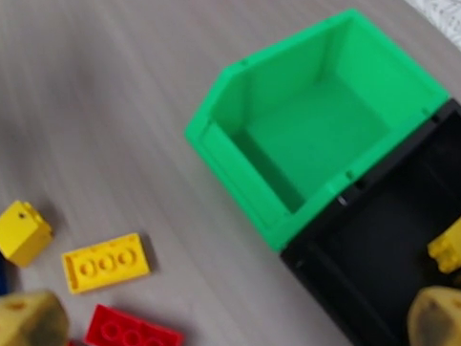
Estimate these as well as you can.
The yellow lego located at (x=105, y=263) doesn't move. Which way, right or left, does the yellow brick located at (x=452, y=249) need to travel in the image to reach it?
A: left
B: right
A: left
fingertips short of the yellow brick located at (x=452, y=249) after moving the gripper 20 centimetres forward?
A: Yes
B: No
B: No
